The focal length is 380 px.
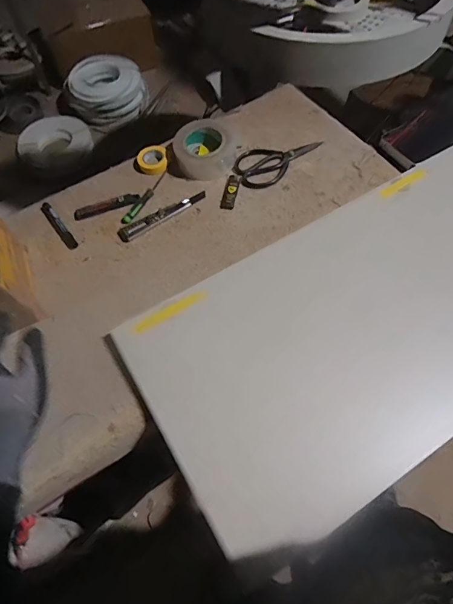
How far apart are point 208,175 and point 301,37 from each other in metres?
0.414

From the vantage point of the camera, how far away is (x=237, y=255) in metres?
0.696

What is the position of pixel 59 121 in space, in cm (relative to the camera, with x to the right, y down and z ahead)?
(-95.6, -103.5, 220.6)

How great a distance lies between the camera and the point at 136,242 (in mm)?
712

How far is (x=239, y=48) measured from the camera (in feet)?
3.323

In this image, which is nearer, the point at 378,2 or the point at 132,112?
the point at 378,2

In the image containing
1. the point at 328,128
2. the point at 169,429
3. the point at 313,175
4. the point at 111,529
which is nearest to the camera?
the point at 169,429

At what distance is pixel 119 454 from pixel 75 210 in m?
0.470

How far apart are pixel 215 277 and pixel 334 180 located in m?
0.333

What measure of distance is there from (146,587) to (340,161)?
4.508 ft

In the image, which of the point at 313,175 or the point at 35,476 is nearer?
the point at 35,476

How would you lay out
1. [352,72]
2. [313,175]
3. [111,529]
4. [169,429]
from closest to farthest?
[169,429] → [313,175] → [352,72] → [111,529]

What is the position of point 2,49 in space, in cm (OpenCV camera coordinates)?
(-130.2, -146.6, 224.2)

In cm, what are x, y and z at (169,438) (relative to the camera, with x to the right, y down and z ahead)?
(-7.9, 18.9, 52.8)

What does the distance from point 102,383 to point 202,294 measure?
0.208m

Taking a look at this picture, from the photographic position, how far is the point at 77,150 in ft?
7.161

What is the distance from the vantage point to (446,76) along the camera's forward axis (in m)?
1.175

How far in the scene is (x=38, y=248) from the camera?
2.356 feet

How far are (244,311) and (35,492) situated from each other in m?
0.410

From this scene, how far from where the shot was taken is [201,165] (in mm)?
780

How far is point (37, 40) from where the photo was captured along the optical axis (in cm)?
229.3

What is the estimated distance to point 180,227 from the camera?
28.58 inches

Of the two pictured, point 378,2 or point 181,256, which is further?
point 378,2
